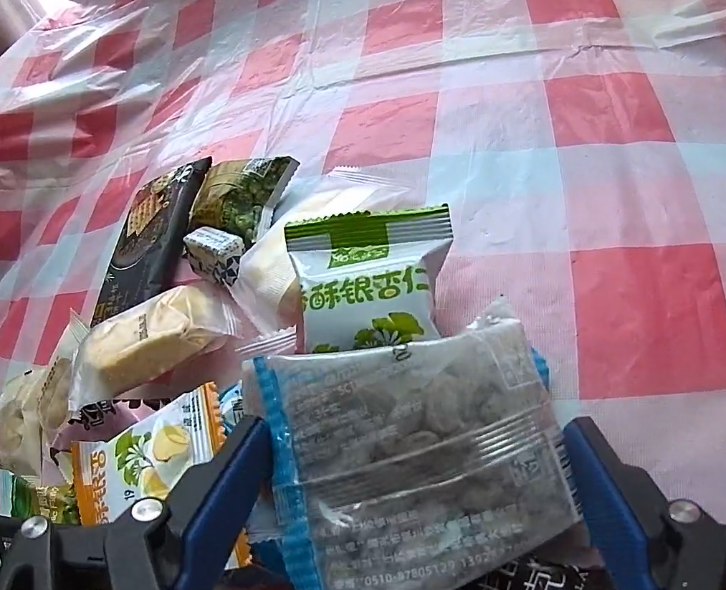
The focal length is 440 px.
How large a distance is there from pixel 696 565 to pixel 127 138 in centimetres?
46.8

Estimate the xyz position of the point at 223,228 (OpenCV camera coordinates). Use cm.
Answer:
(-6.5, -3.1, 19.8)

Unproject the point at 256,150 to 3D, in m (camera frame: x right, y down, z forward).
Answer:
(-0.065, -0.086, 0.251)

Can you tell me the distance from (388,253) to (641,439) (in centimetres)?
10.0

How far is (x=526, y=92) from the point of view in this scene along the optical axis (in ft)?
0.632

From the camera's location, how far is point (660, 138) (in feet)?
0.497

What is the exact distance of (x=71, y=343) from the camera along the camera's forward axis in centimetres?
21.2

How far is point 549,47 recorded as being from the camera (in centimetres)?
20.2

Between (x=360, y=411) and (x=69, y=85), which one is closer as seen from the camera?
(x=360, y=411)

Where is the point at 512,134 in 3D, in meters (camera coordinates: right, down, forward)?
(0.066, -0.073, 0.182)

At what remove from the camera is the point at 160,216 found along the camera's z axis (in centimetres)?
23.2

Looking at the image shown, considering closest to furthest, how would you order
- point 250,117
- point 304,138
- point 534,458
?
point 534,458
point 304,138
point 250,117

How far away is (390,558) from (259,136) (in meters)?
0.243

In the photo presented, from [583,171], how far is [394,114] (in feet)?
0.344

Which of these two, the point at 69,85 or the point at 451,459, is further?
the point at 69,85

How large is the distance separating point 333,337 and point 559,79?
171 mm

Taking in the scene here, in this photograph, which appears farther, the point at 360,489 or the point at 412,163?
the point at 412,163

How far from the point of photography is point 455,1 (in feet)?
0.804

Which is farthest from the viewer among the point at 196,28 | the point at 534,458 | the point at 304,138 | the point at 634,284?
the point at 196,28

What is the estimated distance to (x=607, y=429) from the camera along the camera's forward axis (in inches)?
4.42

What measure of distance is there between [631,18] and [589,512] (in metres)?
0.260

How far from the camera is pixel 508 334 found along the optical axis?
102mm

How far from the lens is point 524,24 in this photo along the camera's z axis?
0.709 feet
